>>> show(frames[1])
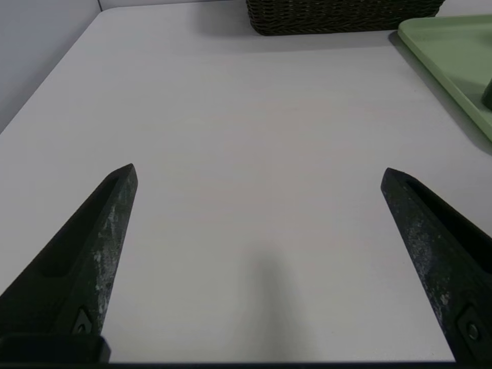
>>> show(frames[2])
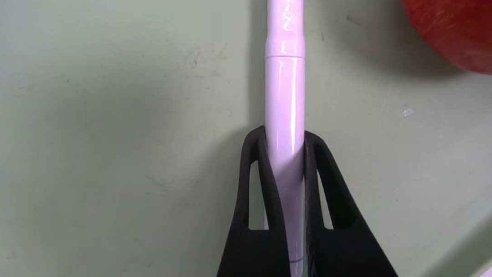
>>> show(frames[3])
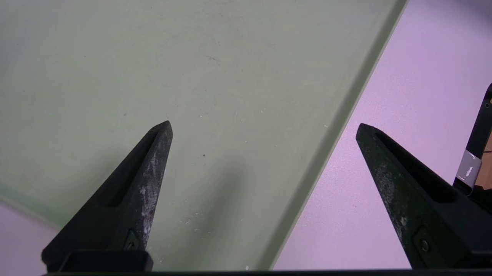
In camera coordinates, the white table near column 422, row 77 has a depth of 25.9 cm.
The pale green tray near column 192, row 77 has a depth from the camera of 19.8 cm.
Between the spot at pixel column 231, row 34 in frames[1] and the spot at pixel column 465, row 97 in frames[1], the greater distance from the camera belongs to the spot at pixel column 231, row 34 in frames[1].
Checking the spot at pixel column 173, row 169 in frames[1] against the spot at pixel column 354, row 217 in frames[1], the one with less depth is the spot at pixel column 354, row 217 in frames[1].
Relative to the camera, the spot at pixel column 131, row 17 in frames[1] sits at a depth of 50.8 cm.
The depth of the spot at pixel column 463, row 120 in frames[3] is 26.4 cm.
